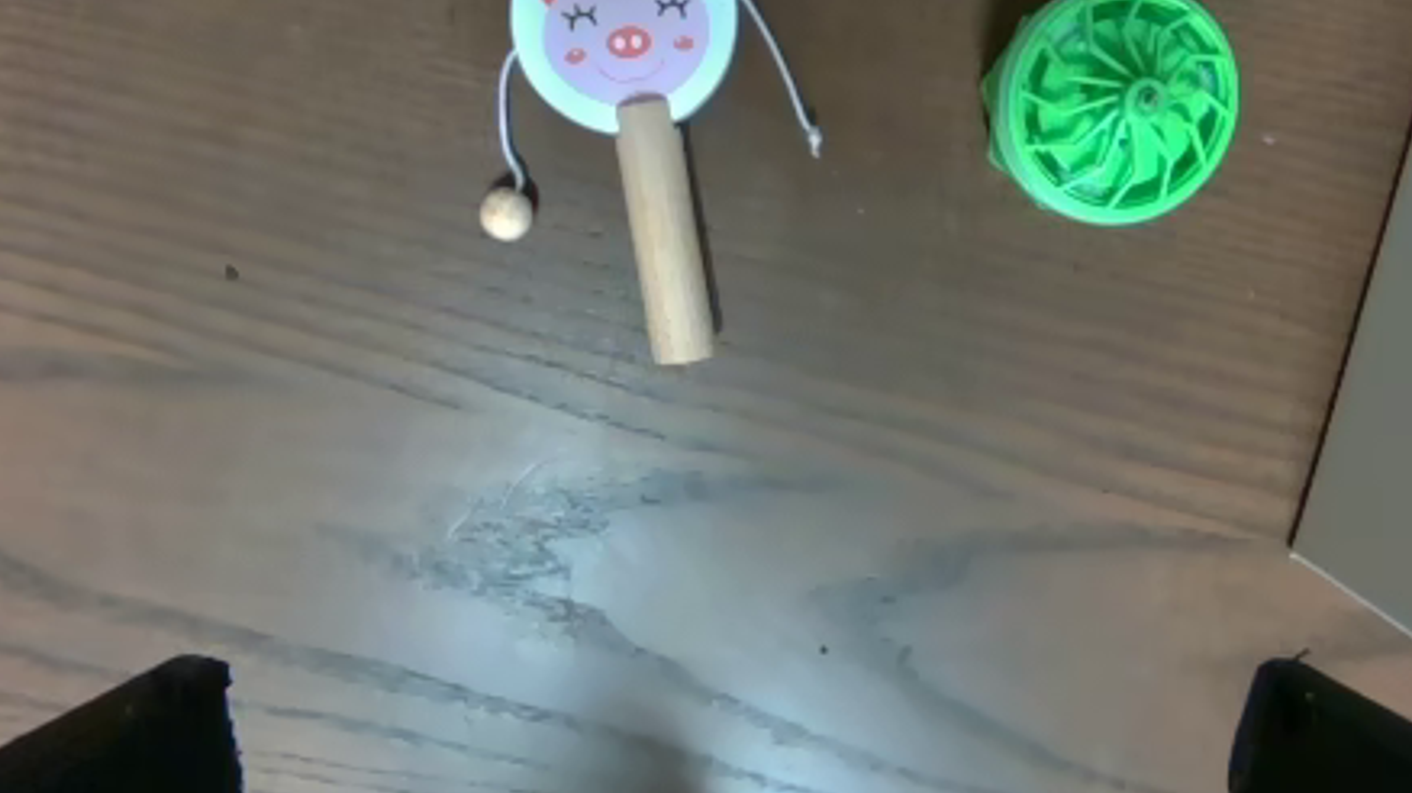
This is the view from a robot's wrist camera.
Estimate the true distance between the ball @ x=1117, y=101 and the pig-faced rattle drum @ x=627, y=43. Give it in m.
Estimated: 0.105 m.
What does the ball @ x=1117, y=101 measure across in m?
Best guess: 0.051 m.
